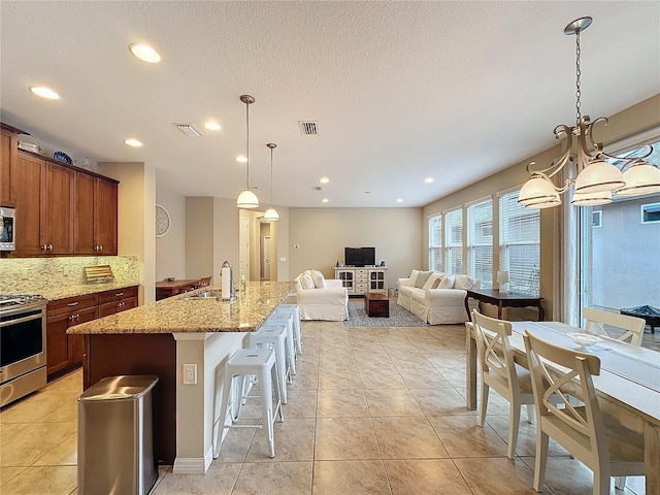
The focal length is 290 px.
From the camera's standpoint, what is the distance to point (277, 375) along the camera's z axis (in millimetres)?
2520

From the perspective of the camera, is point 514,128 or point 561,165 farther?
point 514,128

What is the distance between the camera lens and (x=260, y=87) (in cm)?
239

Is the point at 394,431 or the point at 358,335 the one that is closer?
the point at 394,431

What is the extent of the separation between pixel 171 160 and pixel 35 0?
2.87 metres

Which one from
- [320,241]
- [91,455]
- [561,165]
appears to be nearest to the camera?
[91,455]

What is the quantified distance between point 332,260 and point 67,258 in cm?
645

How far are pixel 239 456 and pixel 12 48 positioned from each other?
3125mm

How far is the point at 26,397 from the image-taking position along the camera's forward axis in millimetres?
2869

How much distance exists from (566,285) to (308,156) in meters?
3.61

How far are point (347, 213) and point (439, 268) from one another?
3.21 m

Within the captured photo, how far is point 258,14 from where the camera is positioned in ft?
5.48

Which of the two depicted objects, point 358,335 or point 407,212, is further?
point 407,212

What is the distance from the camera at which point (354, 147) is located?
3816 millimetres

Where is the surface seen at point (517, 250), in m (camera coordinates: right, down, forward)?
(3.05, 0.04, 4.81)

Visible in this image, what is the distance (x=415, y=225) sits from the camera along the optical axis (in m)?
9.30

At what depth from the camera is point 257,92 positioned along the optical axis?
246 centimetres

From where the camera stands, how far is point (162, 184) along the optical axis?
590 cm

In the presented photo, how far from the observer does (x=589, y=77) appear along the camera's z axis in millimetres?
2295

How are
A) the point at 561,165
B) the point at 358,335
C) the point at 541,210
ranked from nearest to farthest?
the point at 561,165 → the point at 541,210 → the point at 358,335

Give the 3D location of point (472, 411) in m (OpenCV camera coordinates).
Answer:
(1.27, 1.47, 2.62)

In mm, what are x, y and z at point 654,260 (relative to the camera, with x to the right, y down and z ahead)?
(3039, 121, 2762)

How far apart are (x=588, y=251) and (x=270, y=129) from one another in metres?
3.90
